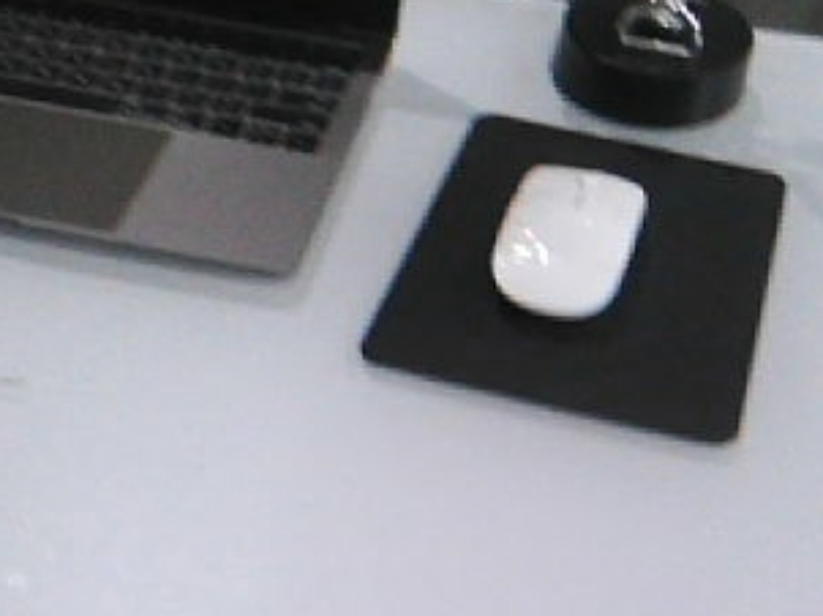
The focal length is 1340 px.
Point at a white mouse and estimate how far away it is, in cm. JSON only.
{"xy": [565, 241], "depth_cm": 59.7}
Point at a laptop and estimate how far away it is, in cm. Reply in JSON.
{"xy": [123, 50], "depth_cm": 69.9}
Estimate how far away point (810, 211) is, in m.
0.67
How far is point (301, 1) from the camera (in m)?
0.72
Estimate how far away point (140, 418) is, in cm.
53.5
